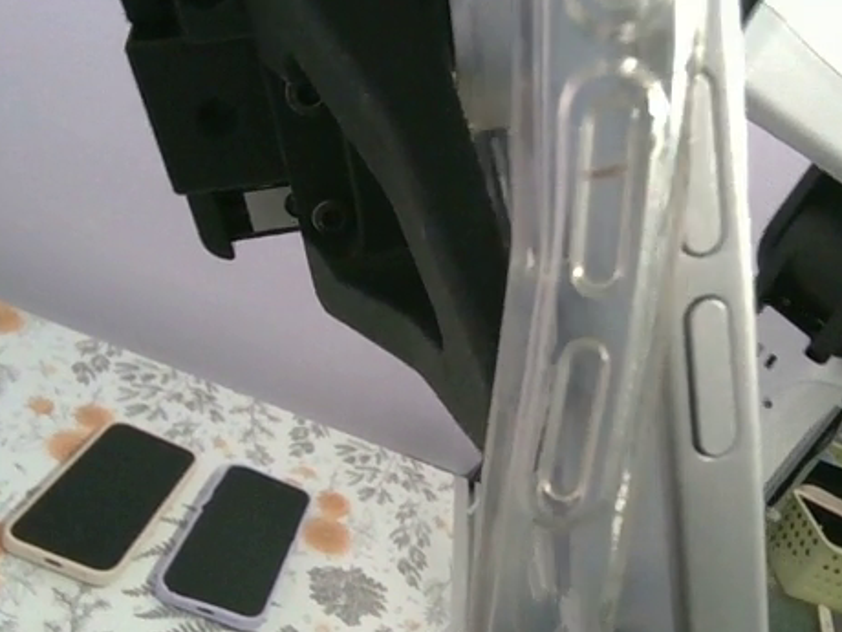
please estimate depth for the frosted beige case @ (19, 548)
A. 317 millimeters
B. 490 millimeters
B. 490 millimeters
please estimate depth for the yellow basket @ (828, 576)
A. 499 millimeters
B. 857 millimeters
B. 857 millimeters
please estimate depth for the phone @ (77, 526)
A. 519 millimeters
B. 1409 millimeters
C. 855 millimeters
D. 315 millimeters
A. 519 millimeters
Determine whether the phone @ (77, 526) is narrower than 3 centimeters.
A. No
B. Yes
A. No
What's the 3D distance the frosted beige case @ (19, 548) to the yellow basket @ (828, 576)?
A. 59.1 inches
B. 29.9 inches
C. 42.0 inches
B. 29.9 inches
